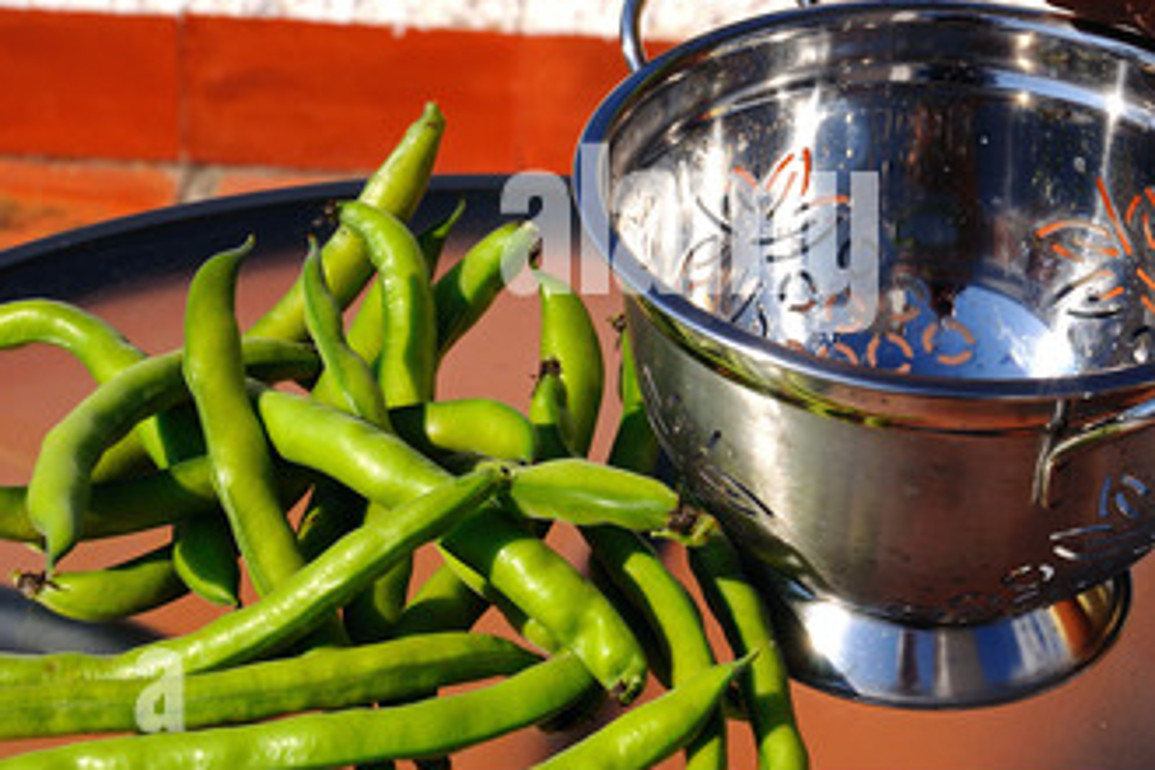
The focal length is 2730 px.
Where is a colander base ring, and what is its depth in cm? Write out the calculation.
Position in the image: (943, 649)
Opposite edges: (785, 652), (1114, 638)
Size in the image = √((1114 - 785)² + (652 - 638)²) = 329 px
Real size ≈ 9.4 cm
Depth = focal length · real size / size in the image = 2730 · 9.4 / 329 = 78.0 cm
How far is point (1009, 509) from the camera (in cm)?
71.2
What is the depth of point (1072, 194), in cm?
85.8
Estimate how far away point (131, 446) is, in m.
0.799
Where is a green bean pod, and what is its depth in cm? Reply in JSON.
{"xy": [334, 733], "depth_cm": 71.4}
